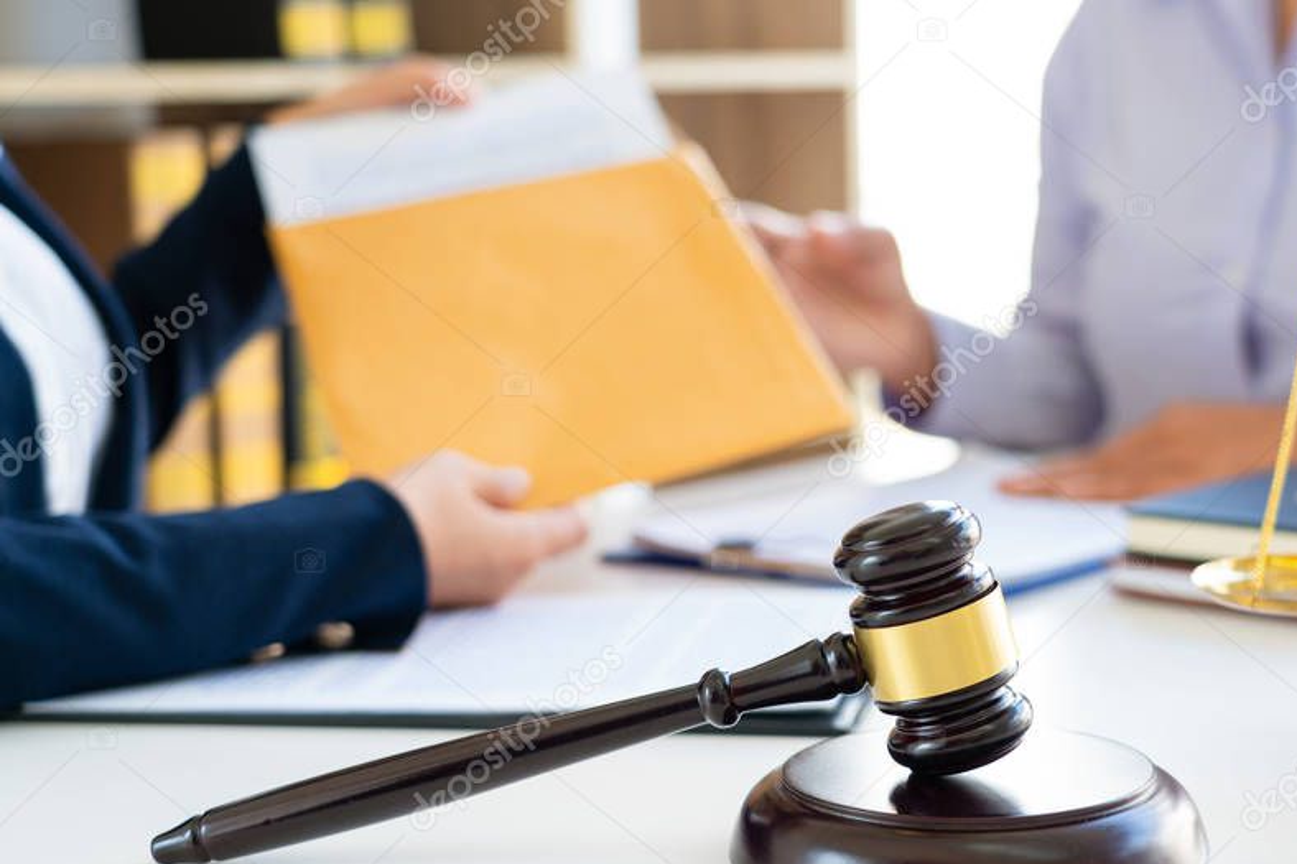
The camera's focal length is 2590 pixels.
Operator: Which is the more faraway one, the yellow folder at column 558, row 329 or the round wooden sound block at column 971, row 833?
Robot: The yellow folder, I'd say.
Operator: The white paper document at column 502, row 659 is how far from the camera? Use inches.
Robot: Roughly 35.1 inches.
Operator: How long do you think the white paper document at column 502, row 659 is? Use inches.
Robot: I'd say 11.1 inches.
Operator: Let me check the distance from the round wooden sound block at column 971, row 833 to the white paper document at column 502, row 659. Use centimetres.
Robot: Just about 26.0 centimetres.
